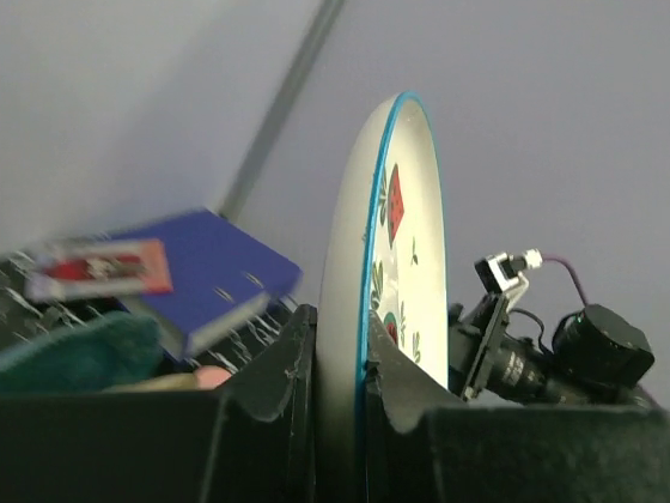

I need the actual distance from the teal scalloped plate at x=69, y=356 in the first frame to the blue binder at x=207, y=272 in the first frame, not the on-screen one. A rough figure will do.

54 cm

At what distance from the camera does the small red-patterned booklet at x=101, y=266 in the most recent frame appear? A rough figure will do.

77 cm

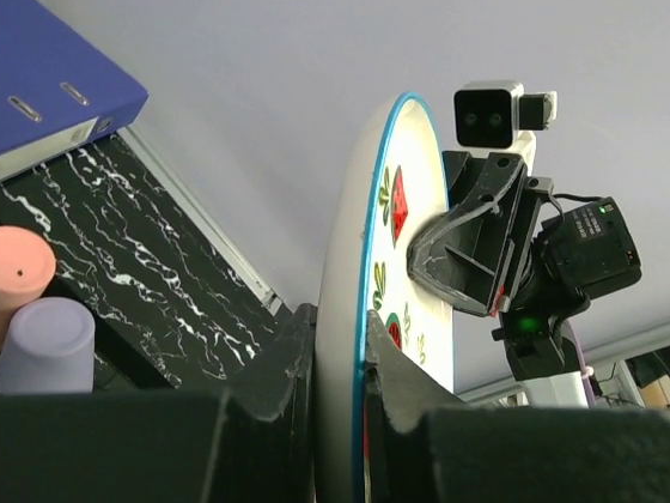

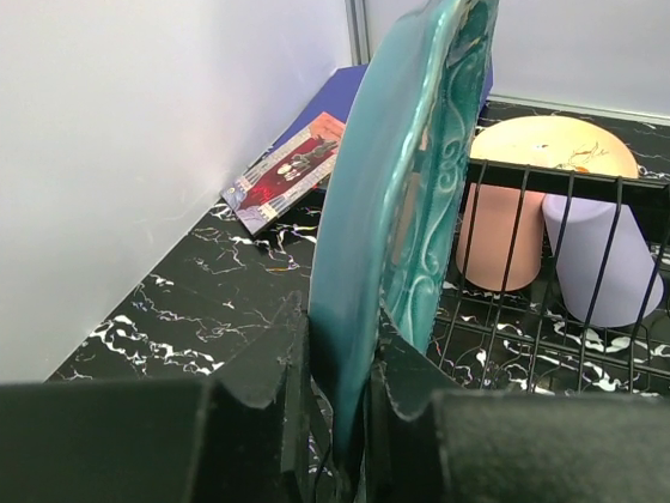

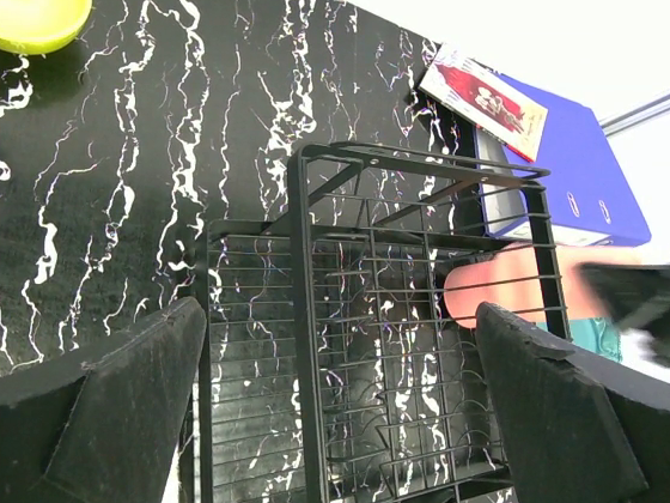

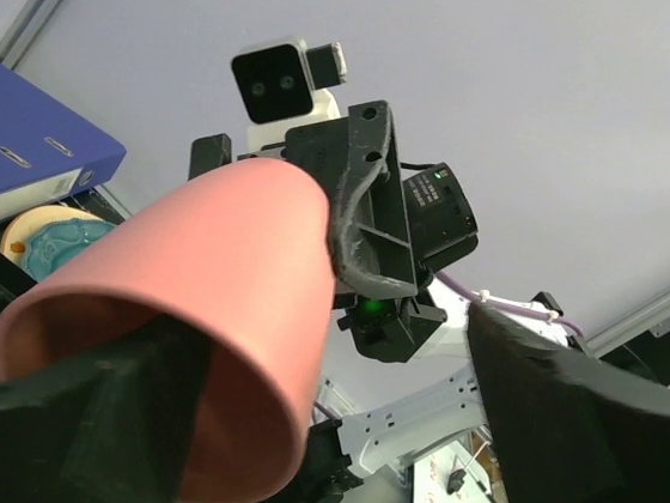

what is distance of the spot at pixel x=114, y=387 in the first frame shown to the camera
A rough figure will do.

39 cm

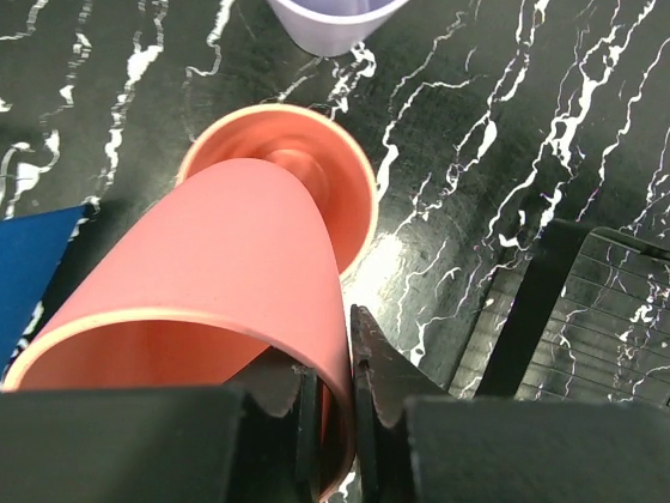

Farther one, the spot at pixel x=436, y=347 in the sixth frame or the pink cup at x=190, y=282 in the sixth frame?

the spot at pixel x=436, y=347 in the sixth frame

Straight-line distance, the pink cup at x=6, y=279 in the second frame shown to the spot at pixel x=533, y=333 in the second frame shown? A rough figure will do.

42 cm

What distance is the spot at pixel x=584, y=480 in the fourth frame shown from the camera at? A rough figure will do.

8 cm

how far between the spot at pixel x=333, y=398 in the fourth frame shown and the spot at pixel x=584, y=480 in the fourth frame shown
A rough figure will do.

44 cm

